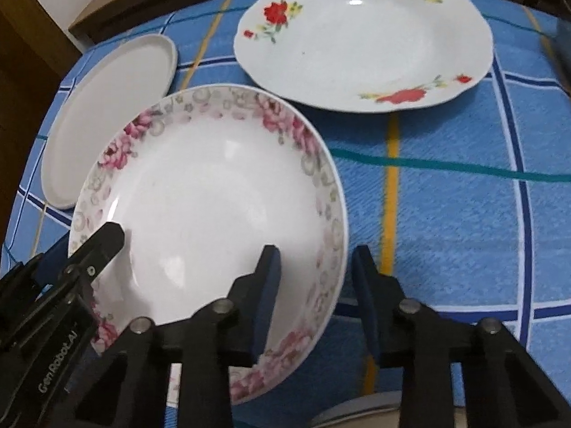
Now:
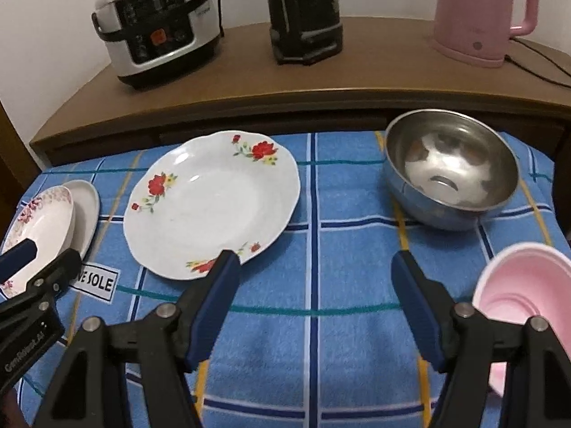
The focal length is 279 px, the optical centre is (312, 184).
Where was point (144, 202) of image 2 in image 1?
[261, 29]
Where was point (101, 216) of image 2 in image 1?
[181, 65]
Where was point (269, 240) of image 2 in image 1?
[477, 74]
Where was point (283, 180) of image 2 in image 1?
[459, 19]
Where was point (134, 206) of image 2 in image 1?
[247, 33]
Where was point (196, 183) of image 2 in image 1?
[332, 14]
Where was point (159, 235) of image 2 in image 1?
[291, 67]
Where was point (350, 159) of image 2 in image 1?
[508, 21]
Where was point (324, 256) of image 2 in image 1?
[517, 110]
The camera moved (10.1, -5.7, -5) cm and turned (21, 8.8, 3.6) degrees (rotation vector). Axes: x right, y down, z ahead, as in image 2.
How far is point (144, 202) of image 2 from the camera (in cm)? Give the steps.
Match in image 1: (261, 29)
Lens distortion: too large to triangulate
Depth by eye ≈ 24.8 cm
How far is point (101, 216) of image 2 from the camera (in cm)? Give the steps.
Match in image 1: (181, 65)
Lens distortion: too large to triangulate
Depth by eye ≈ 26.1 cm
